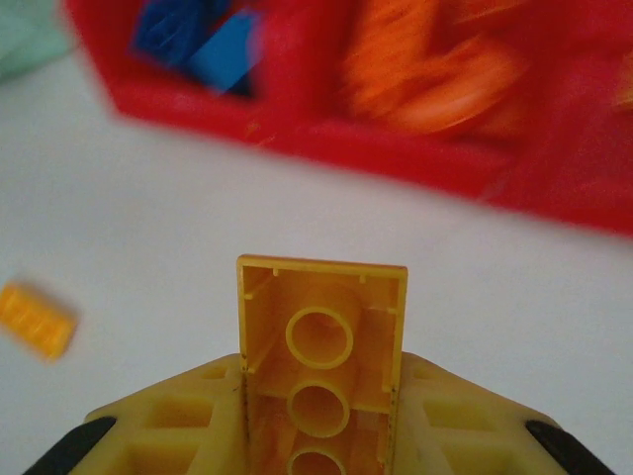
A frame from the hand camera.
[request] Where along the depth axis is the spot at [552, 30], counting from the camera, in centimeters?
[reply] Around 15.2 cm
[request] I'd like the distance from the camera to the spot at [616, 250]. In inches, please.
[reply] Around 7.8 in
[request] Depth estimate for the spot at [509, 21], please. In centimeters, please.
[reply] Around 19.3 cm
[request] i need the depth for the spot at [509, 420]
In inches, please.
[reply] Around 2.5 in
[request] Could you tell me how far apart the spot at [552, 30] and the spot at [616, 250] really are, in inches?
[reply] Around 4.6 in
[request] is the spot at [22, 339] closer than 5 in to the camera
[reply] No
